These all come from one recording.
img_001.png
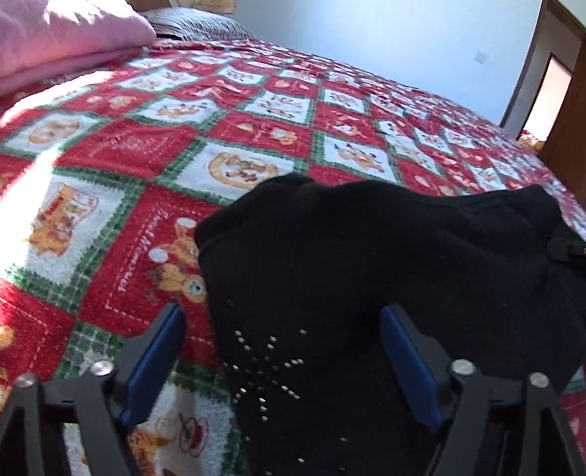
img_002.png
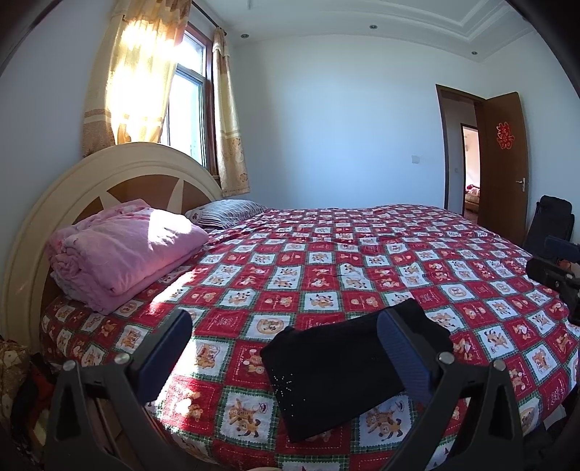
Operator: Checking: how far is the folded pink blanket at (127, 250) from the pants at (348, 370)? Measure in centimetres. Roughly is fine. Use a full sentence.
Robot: The direct distance between the folded pink blanket at (127, 250) and the pants at (348, 370) works out to 59 centimetres.
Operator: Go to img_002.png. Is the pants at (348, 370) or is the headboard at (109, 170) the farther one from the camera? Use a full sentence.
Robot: Seen from the camera, of the pants at (348, 370) and the headboard at (109, 170) the further one is the headboard.
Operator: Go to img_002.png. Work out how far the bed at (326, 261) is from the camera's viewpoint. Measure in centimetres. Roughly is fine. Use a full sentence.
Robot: Measured from the camera, the bed at (326, 261) is 69 centimetres away.
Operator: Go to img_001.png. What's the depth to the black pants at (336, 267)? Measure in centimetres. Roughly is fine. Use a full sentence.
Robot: Seen from the camera, the black pants at (336, 267) lie at a depth of 11 centimetres.
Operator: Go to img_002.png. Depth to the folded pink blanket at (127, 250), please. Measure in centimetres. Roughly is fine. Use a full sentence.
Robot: In camera coordinates, the folded pink blanket at (127, 250) has a depth of 50 centimetres.
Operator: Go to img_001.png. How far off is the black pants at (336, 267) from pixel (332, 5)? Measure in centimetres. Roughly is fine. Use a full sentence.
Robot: The 3D distance between pixel (332, 5) and the black pants at (336, 267) comes to 237 centimetres.
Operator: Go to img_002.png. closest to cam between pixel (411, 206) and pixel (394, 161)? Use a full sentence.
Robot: Between pixel (411, 206) and pixel (394, 161), the one closer to the camera is pixel (411, 206).
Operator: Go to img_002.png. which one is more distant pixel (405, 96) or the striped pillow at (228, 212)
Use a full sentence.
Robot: Of pixel (405, 96) and the striped pillow at (228, 212), the one with the larger depth is pixel (405, 96).
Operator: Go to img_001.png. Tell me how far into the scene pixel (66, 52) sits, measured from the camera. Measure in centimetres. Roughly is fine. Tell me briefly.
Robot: The distance from the camera to pixel (66, 52) is 31 centimetres.
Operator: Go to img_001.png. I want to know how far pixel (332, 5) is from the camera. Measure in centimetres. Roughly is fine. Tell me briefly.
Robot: The camera is separated from pixel (332, 5) by 170 centimetres.
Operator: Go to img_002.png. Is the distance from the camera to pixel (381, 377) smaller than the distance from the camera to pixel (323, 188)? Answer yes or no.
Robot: yes
